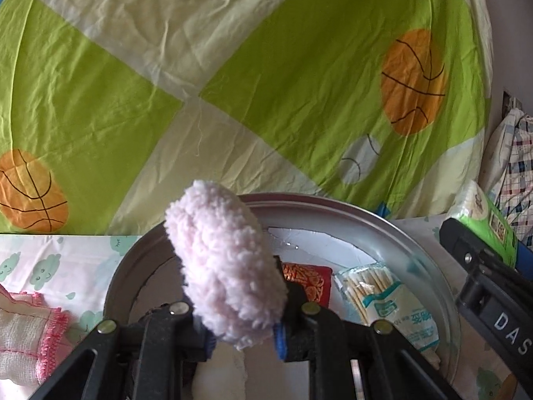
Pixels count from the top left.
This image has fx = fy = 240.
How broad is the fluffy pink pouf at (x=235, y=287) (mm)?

30 mm wide.

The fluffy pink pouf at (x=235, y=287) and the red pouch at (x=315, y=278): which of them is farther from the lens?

The red pouch lies farther out.

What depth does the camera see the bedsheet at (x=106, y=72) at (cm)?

Around 17.8 cm.

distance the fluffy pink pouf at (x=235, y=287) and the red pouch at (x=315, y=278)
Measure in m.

Somewhere around 0.147 m.

